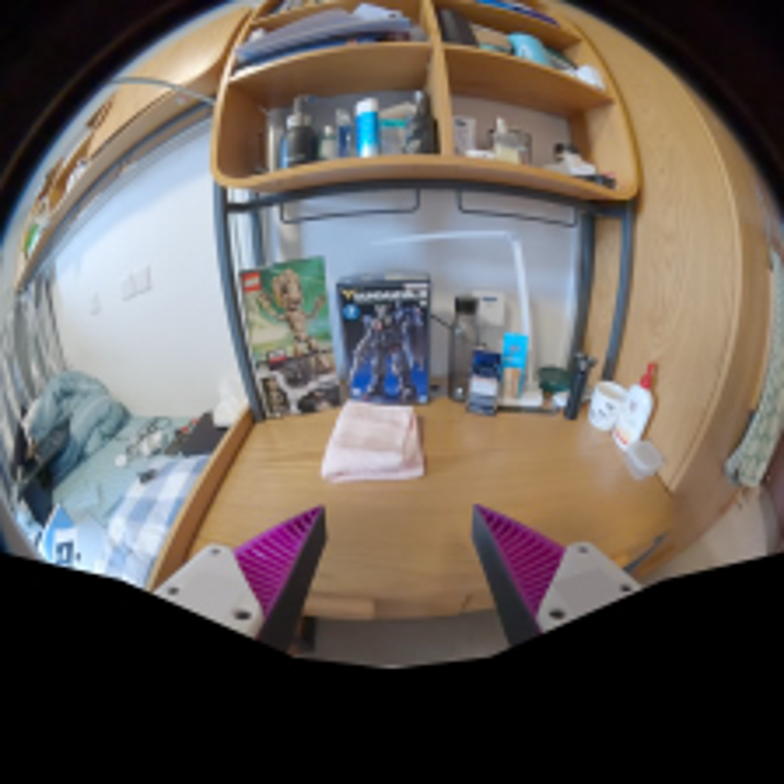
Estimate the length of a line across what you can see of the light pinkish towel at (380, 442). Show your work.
Actual size ≈ 16.8 cm
Endpoints: (330, 442), (418, 442)
Size in pixels = 418 - 330 = 88 px
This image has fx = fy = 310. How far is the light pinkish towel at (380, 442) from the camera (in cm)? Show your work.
Depth = focal length · actual size / size in pixels = 310 · 16.8 / 88 = 59.2 cm
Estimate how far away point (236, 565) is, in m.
0.085
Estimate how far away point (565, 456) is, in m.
0.556
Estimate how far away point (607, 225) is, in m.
0.546
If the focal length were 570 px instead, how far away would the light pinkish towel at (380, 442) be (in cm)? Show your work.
Depth = focal length · actual size / size in pixels = 570 · 16.8 / 88 = 108.8 cm
